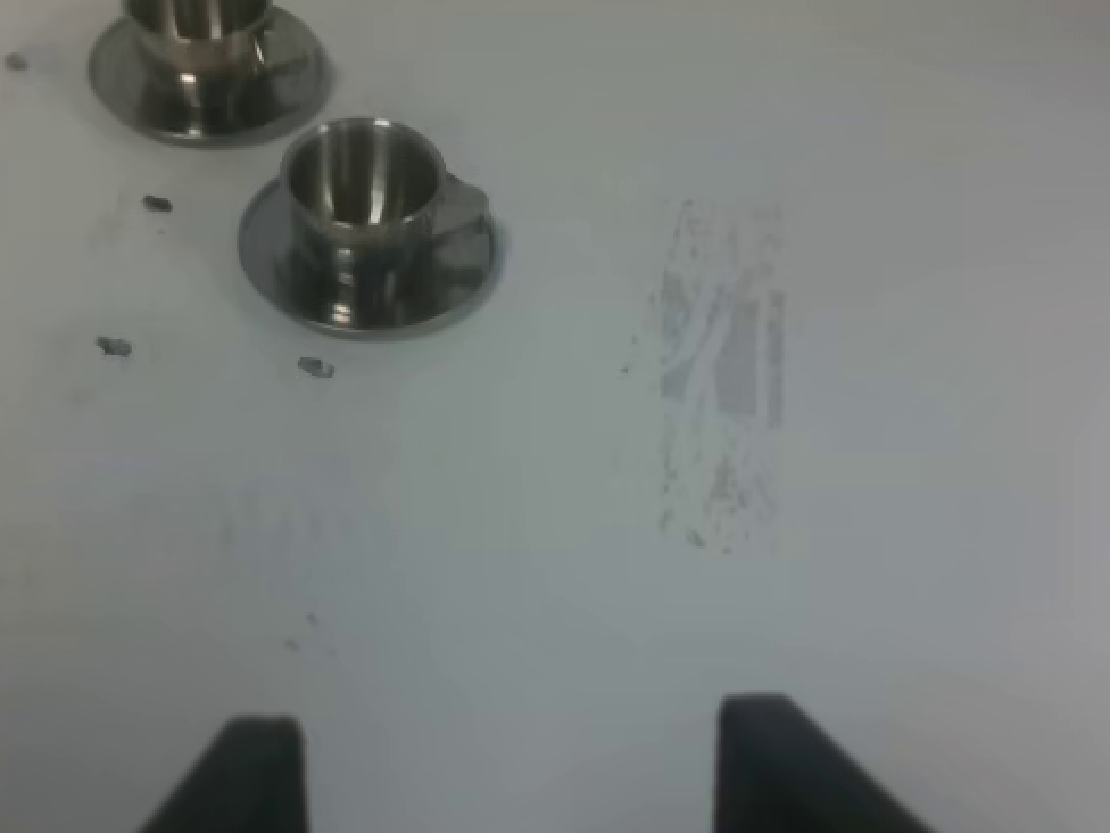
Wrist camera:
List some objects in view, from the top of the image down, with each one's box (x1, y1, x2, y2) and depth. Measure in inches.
1. metal saucer: [89, 7, 330, 146]; 22.3 in
2. metal cup: [280, 118, 450, 275]; 19.6 in
3. metal saucer: [239, 180, 500, 337]; 19.5 in

